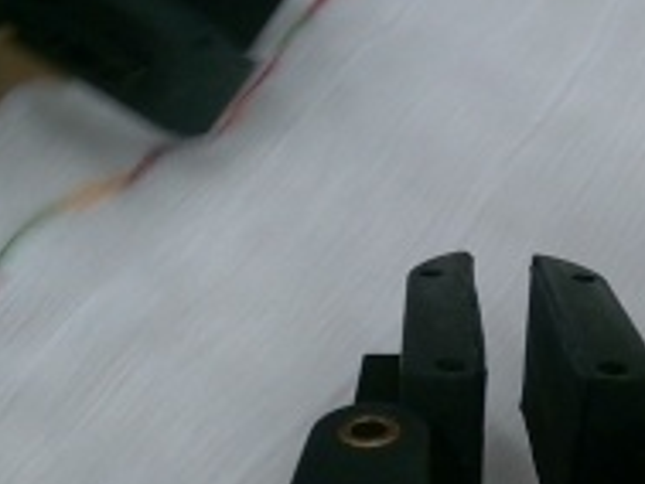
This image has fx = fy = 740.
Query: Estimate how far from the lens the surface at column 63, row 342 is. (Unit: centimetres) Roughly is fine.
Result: 15 centimetres.
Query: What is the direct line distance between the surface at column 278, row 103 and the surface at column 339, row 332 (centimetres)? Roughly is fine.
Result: 6 centimetres.
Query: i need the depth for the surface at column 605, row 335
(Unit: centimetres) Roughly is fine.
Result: 8 centimetres.
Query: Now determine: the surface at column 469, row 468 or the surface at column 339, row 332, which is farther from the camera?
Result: The surface at column 339, row 332.
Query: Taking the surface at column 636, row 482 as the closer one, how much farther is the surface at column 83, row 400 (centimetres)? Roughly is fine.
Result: 7 centimetres.
